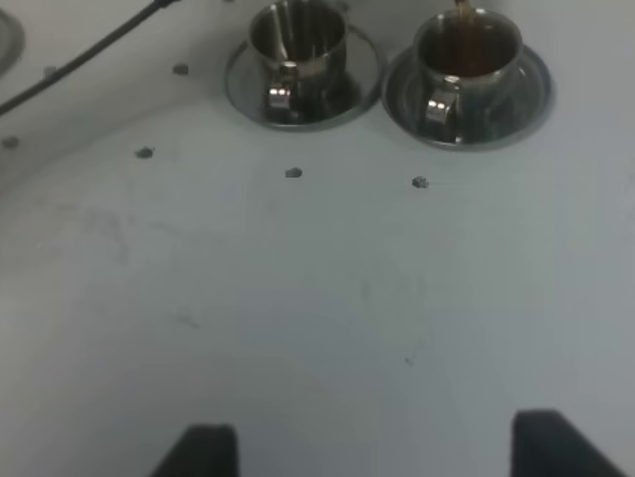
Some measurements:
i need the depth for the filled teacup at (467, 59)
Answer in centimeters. Its depth is about 50.6 centimeters.
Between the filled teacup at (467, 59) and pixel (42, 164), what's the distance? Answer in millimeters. They're about 244 millimeters apart.
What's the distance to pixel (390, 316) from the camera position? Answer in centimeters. I'd say 43.0 centimeters.
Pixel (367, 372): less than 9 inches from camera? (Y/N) N
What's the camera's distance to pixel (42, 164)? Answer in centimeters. I'd say 52.0 centimeters.
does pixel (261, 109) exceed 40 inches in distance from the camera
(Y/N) N
